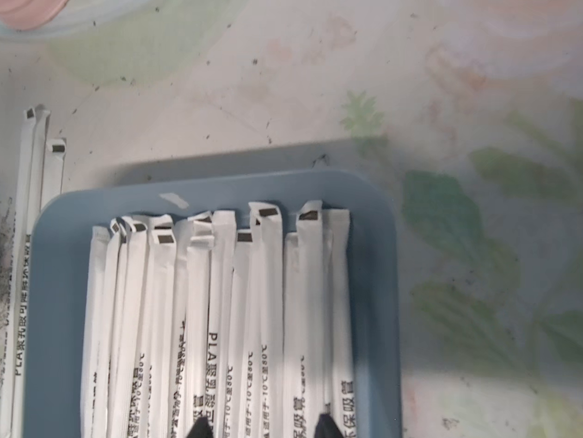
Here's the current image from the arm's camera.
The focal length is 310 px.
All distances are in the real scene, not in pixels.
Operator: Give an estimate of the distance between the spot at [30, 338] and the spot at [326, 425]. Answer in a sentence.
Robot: My estimate is 6.3 inches.
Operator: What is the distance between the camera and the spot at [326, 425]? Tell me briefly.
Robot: About 3.4 inches.
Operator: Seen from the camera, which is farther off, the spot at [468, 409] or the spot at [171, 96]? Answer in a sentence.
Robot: I'd go with the spot at [171, 96].
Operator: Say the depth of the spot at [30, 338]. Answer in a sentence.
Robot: It's 5.7 inches away.
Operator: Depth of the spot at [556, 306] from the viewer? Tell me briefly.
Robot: Somewhere near 6.2 inches.
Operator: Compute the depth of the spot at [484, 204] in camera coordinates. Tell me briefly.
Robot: Roughly 6.7 inches from the viewpoint.
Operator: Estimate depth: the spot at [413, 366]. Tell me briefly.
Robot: Estimated at 6.3 inches.
